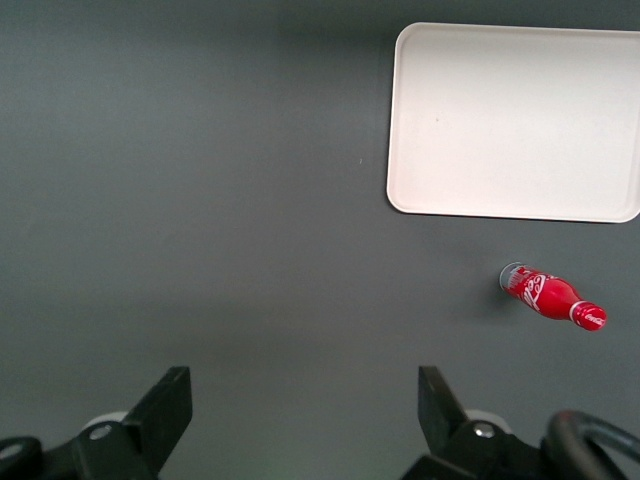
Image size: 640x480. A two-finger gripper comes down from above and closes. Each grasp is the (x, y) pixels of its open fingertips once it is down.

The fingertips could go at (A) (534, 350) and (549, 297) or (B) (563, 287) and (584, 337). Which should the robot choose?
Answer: B

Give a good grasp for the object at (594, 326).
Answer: [[561, 327], [583, 288]]

